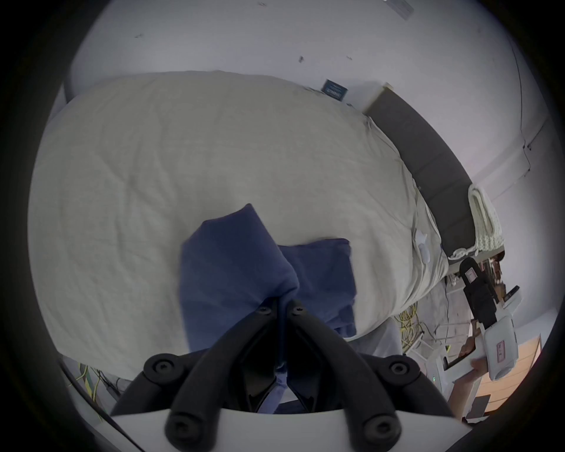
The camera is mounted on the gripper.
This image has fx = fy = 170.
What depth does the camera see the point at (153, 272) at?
The depth is 200 mm.
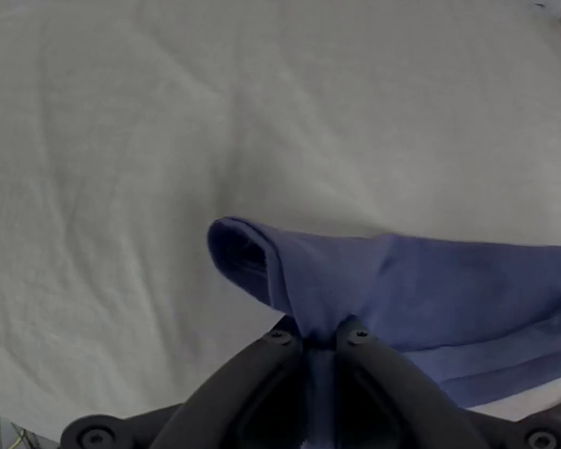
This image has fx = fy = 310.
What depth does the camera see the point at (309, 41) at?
The depth is 338 mm.
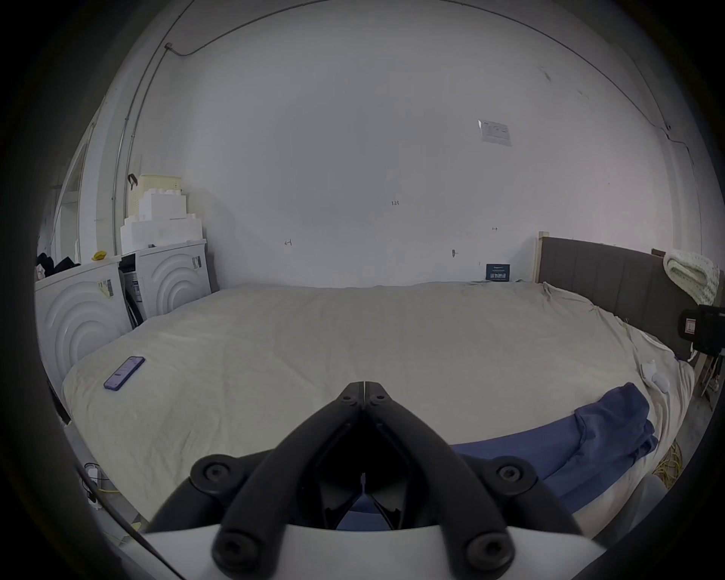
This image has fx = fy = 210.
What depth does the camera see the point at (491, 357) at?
The depth is 449 mm.
